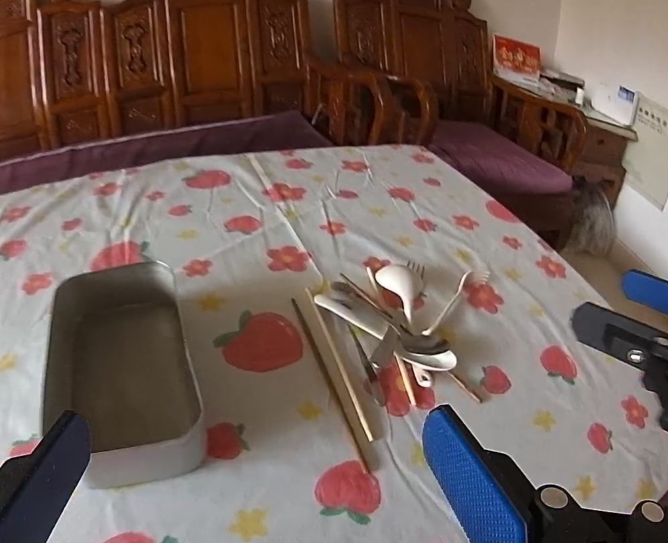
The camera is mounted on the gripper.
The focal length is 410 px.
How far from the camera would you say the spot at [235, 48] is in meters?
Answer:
1.191 metres.
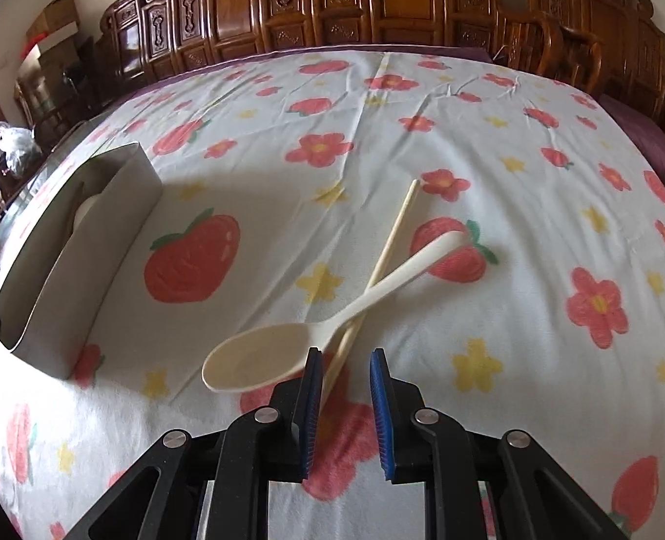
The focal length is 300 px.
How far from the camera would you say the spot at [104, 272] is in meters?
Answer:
0.180 metres.
